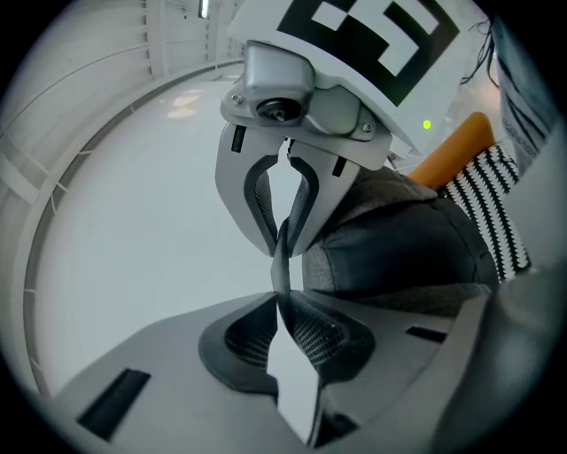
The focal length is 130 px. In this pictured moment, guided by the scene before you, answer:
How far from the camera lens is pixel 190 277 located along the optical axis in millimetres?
369

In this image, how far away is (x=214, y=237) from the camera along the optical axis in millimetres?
443

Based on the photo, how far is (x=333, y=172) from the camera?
3.91 inches

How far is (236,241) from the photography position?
45.3cm

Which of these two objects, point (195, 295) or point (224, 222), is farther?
point (224, 222)

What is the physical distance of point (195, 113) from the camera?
0.758m

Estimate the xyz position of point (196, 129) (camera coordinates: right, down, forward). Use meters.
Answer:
(-0.587, -0.644, 0.675)

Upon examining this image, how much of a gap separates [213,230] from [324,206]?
1.481 feet

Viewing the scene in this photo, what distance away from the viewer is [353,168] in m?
0.096

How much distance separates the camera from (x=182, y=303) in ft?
1.080

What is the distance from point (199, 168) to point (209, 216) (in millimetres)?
280

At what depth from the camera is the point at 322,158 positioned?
94mm

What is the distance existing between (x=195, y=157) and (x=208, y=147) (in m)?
0.098

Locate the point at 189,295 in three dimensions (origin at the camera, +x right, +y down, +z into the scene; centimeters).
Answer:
(-30.5, 22.3, 34.6)

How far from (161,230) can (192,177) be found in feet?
0.894

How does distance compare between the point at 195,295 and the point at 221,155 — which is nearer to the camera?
the point at 221,155

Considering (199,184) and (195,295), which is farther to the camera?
(199,184)
